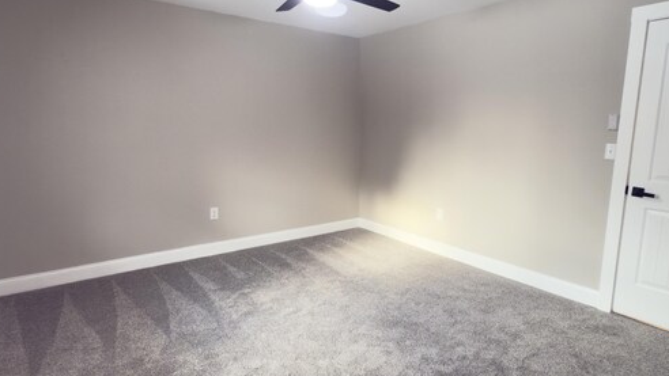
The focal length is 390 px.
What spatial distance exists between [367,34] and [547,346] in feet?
12.2

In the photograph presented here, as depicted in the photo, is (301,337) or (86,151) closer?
(301,337)

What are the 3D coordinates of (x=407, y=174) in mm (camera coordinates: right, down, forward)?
(835, -152, 4327)

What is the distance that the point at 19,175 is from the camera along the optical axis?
3.24 m

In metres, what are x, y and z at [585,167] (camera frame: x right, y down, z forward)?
(1.87, -0.15, 2.72)

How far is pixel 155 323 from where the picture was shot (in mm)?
2736

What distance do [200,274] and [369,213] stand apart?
2.20 m

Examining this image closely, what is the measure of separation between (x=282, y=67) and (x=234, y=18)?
642 mm

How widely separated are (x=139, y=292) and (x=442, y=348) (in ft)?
7.83

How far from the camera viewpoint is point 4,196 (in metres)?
3.21

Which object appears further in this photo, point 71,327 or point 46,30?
point 46,30

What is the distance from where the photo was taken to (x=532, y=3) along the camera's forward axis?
2.95 metres

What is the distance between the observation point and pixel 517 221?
3235mm

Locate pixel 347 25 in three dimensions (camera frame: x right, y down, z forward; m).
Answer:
(0.16, -1.72, 4.15)

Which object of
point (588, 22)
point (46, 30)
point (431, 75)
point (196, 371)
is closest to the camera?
point (196, 371)

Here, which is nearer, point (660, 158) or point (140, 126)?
point (660, 158)

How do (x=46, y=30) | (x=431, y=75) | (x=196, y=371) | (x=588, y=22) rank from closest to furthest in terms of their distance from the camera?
(x=196, y=371), (x=588, y=22), (x=46, y=30), (x=431, y=75)

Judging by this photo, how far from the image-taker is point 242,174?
4.20m

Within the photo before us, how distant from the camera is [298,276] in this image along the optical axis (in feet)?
11.5

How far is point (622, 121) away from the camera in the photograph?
2.48 m

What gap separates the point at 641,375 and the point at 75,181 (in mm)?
4197

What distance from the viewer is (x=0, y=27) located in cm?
309

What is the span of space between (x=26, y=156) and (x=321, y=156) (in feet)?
8.68
